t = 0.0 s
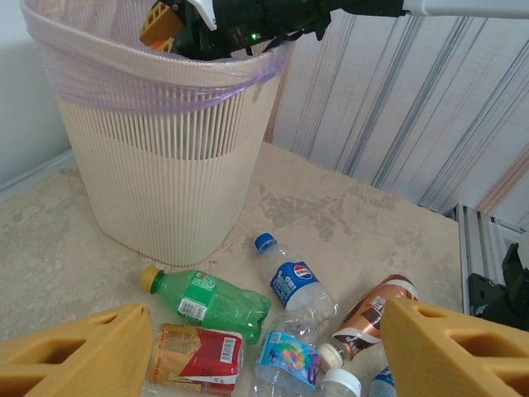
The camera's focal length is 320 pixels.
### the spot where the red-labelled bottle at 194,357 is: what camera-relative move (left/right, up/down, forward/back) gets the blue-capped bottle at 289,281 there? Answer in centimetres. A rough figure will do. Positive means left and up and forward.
[10, -5, -10]

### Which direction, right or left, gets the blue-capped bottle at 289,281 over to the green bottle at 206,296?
left

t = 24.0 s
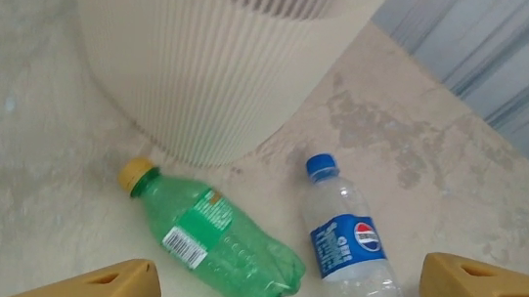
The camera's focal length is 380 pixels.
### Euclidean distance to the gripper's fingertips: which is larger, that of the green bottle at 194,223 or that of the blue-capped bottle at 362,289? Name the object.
blue-capped bottle

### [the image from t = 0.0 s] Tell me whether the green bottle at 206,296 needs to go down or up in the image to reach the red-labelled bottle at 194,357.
down

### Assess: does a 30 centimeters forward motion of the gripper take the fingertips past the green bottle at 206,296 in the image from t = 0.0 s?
Yes

